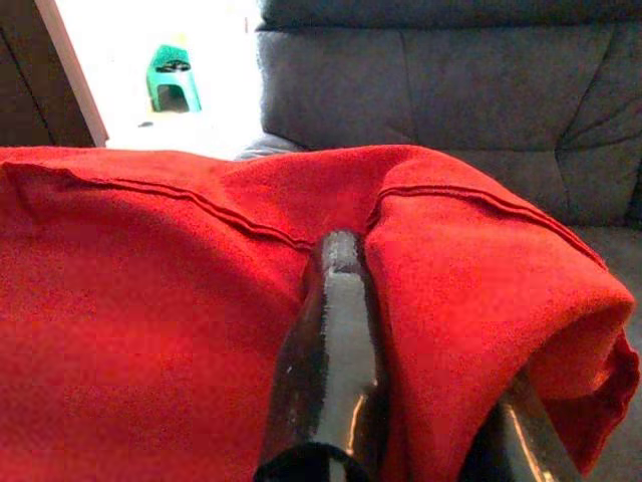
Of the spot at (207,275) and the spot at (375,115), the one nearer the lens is the spot at (207,275).
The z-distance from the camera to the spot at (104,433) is 3.2 in.
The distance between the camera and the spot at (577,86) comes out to 25.6 in.
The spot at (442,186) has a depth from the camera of 3.5 in.
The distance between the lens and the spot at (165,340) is 3.5 in.
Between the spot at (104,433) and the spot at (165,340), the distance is 0.8 in.
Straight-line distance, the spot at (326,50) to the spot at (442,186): 26.4 in.
